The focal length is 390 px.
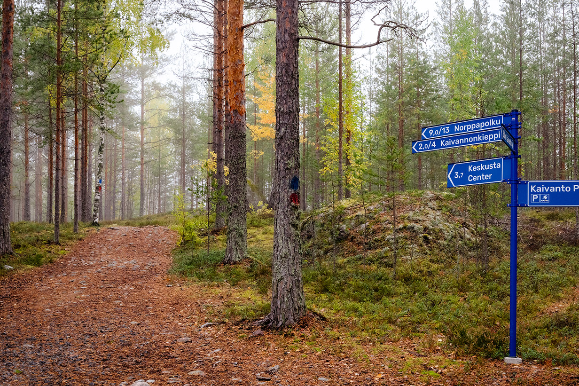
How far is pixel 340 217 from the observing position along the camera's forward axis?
1430 centimetres

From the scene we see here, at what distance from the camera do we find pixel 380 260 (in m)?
11.3

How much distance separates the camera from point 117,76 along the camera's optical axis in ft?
117

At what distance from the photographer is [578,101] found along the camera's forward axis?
23.2 meters

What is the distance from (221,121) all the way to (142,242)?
20.2 feet

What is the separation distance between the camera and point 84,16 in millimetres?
15790

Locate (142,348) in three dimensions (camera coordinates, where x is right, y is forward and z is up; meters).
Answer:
(-2.24, 6.17, -2.38)

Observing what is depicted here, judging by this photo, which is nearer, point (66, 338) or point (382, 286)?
point (66, 338)

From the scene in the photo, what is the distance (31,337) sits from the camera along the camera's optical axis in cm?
673

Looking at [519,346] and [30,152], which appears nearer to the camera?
[519,346]

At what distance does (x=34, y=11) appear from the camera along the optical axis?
657 inches

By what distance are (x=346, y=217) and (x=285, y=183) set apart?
7.88 meters

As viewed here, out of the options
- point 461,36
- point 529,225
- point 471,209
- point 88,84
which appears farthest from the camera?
point 461,36

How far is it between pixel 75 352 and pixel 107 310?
2.62 metres

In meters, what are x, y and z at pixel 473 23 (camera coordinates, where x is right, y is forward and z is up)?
(15.08, 30.31, 13.92)

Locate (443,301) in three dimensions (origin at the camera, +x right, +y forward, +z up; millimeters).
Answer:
(3220, 7859, -2257)

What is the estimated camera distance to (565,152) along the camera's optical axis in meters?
26.8

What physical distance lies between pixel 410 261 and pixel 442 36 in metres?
26.2

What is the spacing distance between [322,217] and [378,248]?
333 centimetres

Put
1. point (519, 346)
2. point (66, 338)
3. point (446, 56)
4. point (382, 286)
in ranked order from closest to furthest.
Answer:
point (519, 346), point (66, 338), point (382, 286), point (446, 56)

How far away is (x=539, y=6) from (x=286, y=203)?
32702 millimetres

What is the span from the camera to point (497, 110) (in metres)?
11.8

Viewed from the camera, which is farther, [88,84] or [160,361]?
[88,84]
